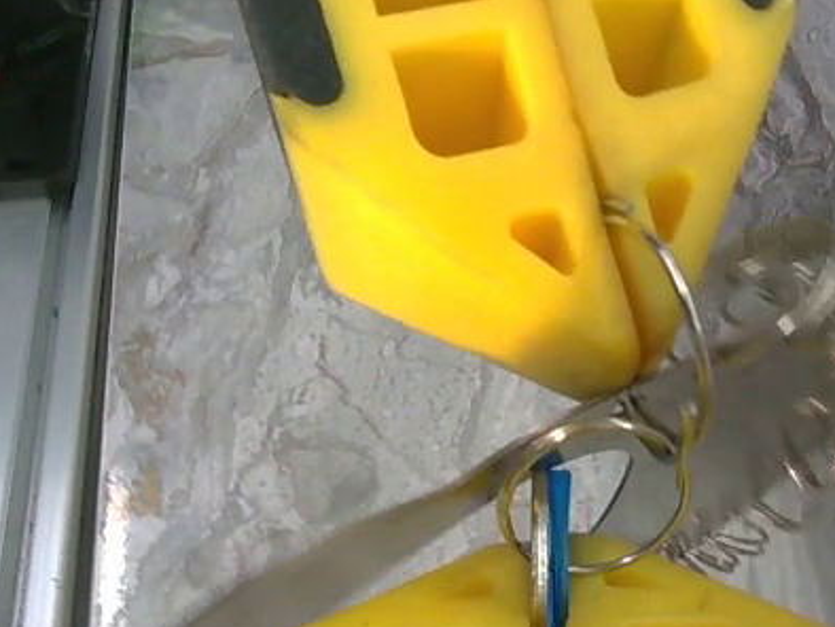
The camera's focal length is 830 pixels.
Prompt: Does the blue key near (558, 532) fail to be nearer the camera than the silver blade near (285, 585)?
Response: no

Prompt: Approaching the silver blade near (285, 585) to sweep it over to the blue key near (558, 532): come at it from the right or left, in camera terms?
Response: left

Prompt: If an object sitting exactly at the photo's centre swapped places with the blue key near (558, 532), which way would the blue key near (558, 532) move, right or left?
Response: left

Prompt: If the lens is focused on the silver blade near (285, 585), should I tell the photographer to turn the focus nearer or farther to sharpen the blue key near (558, 532)?
Response: nearer

Prompt: Moving sideways, through which edge could the silver blade near (285, 585) leave the frame after the shorter trip: right or left?
Response: left

